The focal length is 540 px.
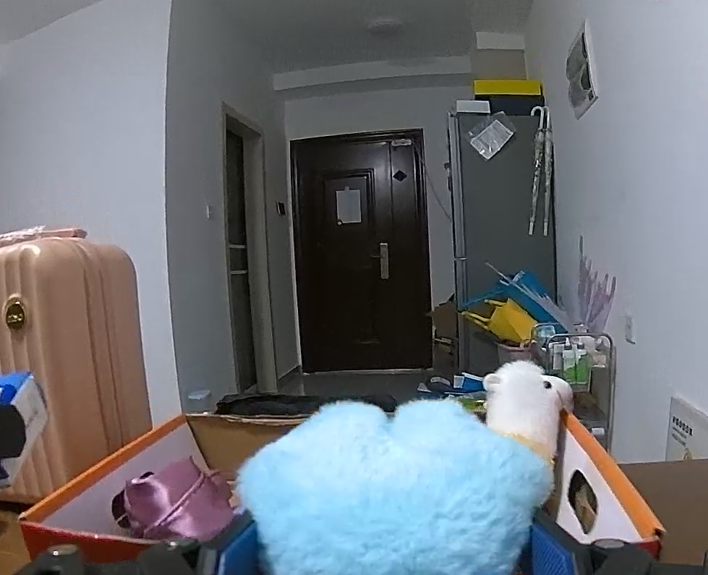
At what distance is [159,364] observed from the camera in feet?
8.856

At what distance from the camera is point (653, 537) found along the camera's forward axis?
0.186 meters

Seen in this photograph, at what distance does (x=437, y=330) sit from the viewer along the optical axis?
4.443m

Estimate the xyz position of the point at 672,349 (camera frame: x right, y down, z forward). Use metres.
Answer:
(0.844, 0.135, 1.248)

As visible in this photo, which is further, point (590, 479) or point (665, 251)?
point (665, 251)

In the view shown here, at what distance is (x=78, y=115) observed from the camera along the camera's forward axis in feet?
8.862

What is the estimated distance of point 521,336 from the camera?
240.0 cm

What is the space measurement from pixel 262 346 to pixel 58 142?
211.0 centimetres

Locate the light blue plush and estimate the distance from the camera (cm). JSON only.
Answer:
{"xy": [395, 512], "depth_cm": 10.8}

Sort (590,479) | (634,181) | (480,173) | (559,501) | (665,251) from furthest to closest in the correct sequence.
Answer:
1. (480,173)
2. (634,181)
3. (665,251)
4. (559,501)
5. (590,479)

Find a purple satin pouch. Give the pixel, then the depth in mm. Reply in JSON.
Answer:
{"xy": [178, 505], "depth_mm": 274}

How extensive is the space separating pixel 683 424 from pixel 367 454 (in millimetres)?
1312

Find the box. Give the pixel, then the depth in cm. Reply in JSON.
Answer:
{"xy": [55, 530], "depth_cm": 22.8}

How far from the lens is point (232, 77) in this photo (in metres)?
3.550

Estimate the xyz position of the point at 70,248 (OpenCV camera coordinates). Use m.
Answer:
(-0.238, -0.042, 0.411)

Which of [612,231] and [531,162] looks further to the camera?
[531,162]

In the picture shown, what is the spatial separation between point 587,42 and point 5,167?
3178 millimetres

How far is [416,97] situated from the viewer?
456.7 cm

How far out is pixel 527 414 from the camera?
359 mm

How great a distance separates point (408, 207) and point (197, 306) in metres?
2.296

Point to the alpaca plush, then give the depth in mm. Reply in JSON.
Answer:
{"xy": [529, 403], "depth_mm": 363}
